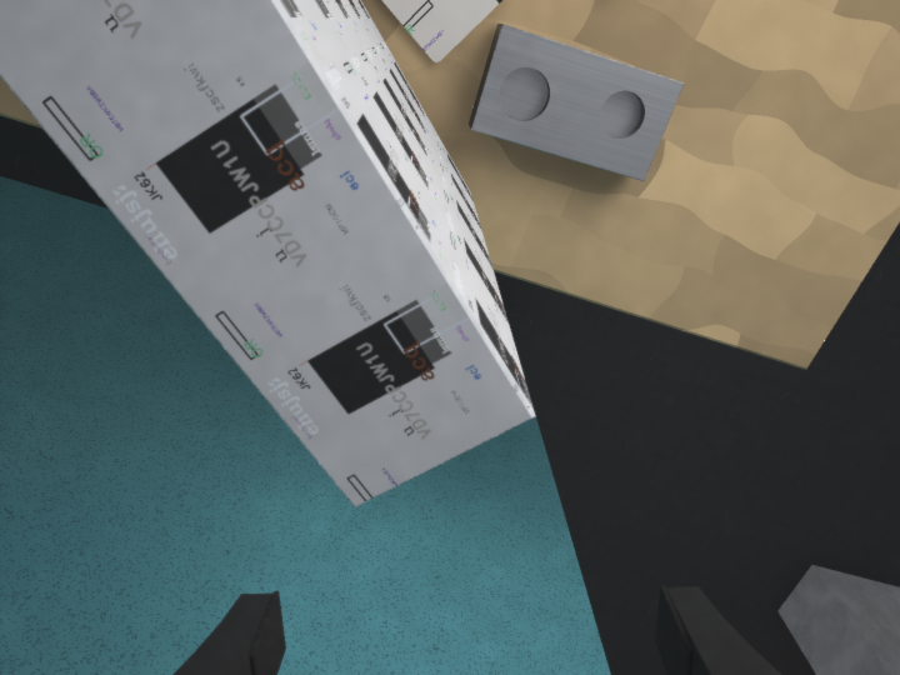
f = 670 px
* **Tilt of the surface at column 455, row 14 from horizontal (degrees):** 0 deg
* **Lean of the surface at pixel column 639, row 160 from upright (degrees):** 90 deg
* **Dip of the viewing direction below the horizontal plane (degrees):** 65 deg
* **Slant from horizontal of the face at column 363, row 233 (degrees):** 0 deg
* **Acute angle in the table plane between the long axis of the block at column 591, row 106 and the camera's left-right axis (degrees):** 16 deg
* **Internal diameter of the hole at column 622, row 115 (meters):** 0.02 m
